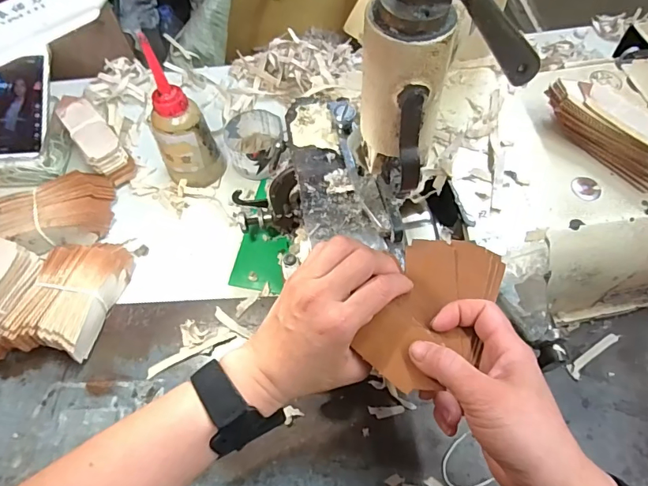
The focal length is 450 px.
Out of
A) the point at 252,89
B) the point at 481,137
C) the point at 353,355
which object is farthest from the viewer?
the point at 252,89

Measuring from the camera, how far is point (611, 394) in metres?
0.420

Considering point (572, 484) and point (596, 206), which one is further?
point (596, 206)

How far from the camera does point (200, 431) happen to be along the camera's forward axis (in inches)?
11.41

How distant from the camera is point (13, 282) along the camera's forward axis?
1.466 feet

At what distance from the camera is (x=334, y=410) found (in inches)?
16.98

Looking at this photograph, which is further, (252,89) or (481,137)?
(252,89)

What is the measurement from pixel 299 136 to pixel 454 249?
6.76 inches

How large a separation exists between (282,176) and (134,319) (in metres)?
0.212

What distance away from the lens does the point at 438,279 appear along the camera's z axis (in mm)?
347

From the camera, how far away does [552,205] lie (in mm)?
365

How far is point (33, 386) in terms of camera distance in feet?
1.469

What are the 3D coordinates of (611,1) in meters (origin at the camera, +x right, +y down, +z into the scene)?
(0.533, -0.449, 0.810)

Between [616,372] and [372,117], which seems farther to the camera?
[616,372]

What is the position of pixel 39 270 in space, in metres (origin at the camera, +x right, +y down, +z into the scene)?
(-0.280, 0.027, 0.466)

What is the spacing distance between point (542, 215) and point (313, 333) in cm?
21.3

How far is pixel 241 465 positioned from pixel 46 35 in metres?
0.356

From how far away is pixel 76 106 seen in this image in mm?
548

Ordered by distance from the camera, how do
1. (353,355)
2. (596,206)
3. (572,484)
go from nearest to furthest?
(572,484) < (353,355) < (596,206)

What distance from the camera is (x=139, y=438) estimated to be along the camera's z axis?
0.926ft

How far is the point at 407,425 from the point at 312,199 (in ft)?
0.753

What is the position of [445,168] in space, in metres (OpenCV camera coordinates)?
(0.105, -0.064, 0.384)

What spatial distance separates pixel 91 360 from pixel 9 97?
0.336 m
